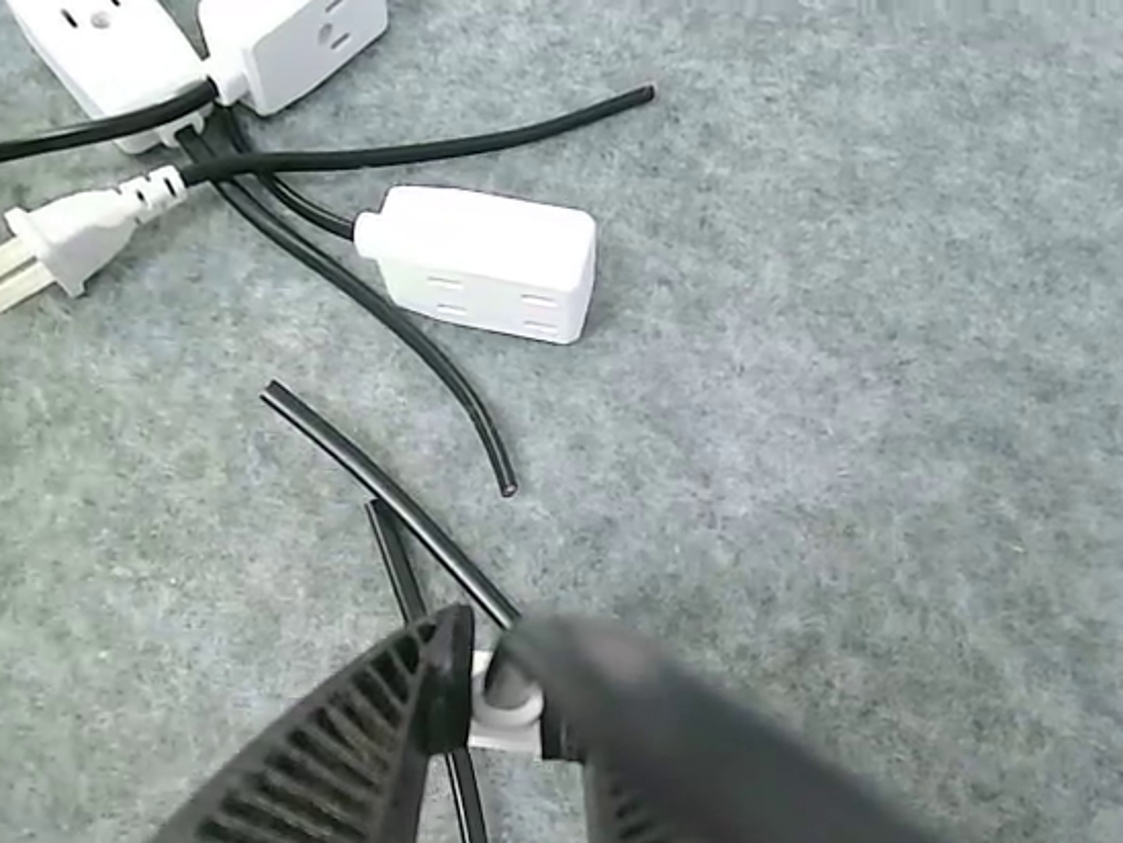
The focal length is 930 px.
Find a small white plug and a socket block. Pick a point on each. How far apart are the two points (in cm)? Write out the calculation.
Small white plug: at (506, 702), depth ~ 12.6 cm
Socket block: at (479, 264), depth ~ 21.4 cm
Difference across the image ~ 8.1 cm
Depth difference = 21.4 - 12.6 = 8.8 cm
Straight-line distance = sqrt(difference across the image**2 + depth difference**2) = sqrt(8.1**2 + 8.8**2) = 12.0 cm
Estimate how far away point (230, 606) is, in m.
0.209
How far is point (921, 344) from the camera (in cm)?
23.9
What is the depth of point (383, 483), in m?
0.216
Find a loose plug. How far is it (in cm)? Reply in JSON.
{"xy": [62, 244], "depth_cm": 22.3}
